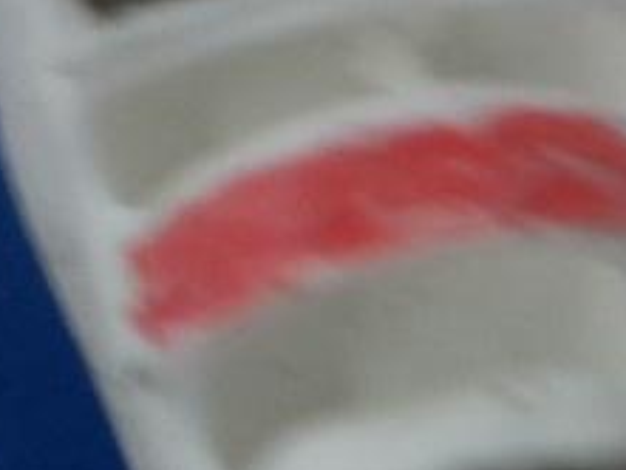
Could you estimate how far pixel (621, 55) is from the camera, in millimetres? about 120 mm
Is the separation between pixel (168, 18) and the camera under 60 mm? no
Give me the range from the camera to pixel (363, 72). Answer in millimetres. about 109 mm
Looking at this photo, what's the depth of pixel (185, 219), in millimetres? about 105 mm
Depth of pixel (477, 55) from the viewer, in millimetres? about 112 mm
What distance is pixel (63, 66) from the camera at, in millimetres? about 108 mm
